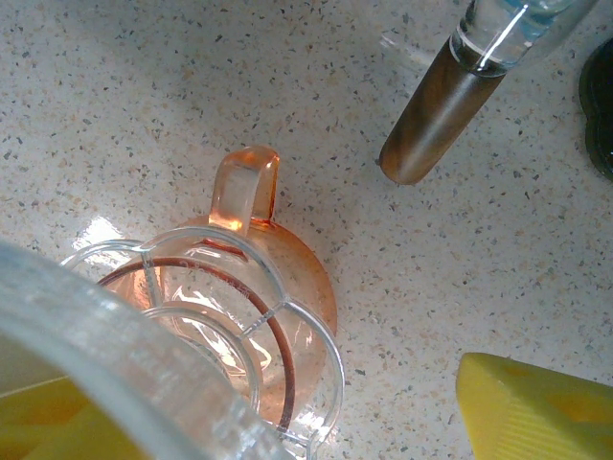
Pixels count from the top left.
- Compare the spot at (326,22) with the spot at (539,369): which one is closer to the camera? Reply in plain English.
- In the depth comparison of the spot at (326,22) and the spot at (539,369), the closer one is the spot at (539,369).
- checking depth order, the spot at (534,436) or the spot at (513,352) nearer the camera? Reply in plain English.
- Of the spot at (534,436) and the spot at (513,352), nearest the camera position is the spot at (534,436).
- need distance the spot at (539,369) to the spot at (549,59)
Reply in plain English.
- The real-world distance between the spot at (539,369) and the spot at (549,59) is approximately 17.5 cm.
